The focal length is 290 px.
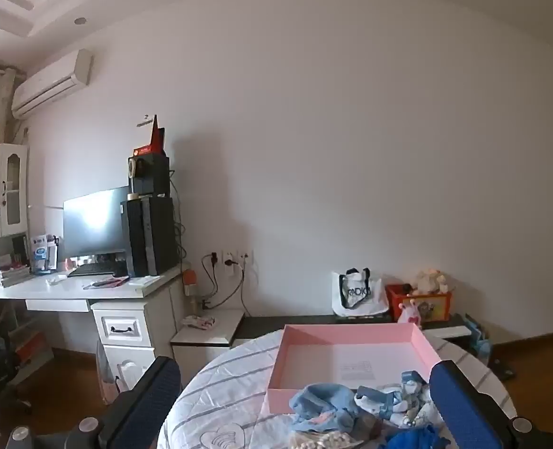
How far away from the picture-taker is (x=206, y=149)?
1.758 metres

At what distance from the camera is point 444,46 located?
161.1 cm

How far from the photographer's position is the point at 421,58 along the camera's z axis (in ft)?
5.366

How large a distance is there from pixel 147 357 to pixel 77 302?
474 mm

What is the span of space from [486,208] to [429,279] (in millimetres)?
696

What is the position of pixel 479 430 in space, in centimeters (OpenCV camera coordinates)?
(5.5, 5.4, 5.2)

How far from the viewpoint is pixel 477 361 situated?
0.441 metres

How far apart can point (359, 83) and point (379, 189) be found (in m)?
0.703

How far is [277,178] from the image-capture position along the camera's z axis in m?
1.728

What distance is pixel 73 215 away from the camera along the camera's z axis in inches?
66.31

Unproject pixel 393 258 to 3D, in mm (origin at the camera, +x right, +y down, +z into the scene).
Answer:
(701, 193, 1689)

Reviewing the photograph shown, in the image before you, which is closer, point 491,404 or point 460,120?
point 491,404

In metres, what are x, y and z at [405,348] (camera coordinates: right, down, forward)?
(0.278, 0.262, 0.557)

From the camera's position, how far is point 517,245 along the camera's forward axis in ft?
5.302

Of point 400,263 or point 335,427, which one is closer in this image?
point 335,427

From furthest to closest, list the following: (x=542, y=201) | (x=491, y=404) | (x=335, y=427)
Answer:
(x=542, y=201) > (x=335, y=427) > (x=491, y=404)

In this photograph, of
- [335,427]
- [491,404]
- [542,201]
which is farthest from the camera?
[542,201]

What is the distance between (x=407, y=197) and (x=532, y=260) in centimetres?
117.6

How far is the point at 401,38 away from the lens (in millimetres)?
1641

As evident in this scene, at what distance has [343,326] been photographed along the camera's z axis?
24.29 inches

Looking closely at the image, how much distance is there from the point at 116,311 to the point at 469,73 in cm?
261.8

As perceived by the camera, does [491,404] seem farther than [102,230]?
No

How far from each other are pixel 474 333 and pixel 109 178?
2539mm
